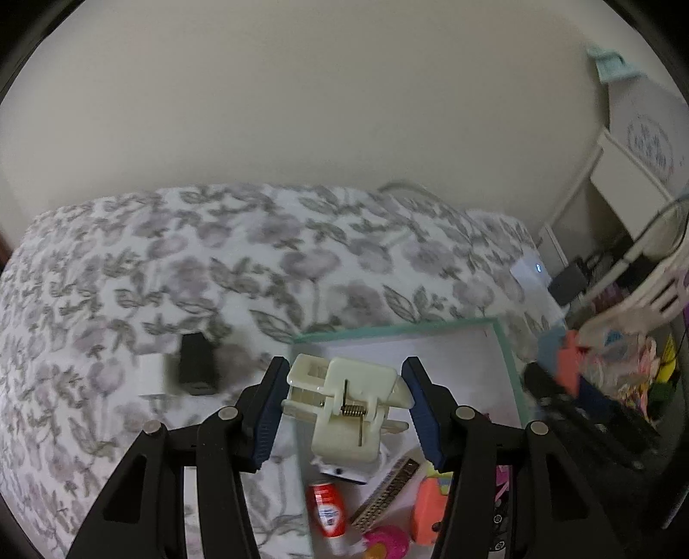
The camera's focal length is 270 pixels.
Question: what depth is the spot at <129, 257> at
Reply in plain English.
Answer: 0.281m from the camera.

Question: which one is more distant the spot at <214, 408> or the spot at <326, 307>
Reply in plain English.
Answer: It's the spot at <326, 307>.

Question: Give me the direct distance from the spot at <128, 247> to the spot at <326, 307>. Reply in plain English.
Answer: The distance is about 0.310m.

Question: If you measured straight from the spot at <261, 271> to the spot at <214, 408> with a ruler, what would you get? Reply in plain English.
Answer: Roughly 0.159m.

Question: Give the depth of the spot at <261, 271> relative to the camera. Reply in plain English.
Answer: Roughly 0.292m from the viewpoint.

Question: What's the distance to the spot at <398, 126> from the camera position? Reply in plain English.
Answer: Around 0.324m.

